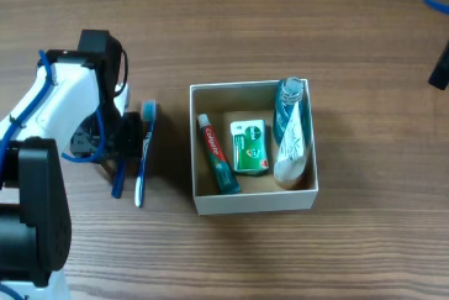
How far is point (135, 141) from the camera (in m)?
0.838
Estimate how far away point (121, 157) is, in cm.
84.5
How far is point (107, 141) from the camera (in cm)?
81.2
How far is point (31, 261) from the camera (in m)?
0.502
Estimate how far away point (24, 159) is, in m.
0.488
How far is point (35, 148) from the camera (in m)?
0.491
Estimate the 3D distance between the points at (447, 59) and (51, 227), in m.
0.445
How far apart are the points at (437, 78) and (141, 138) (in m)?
0.443
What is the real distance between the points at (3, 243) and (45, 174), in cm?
7.4
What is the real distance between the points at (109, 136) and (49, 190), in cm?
32.0
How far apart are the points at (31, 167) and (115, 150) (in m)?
0.345
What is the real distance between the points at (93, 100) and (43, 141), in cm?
16.7
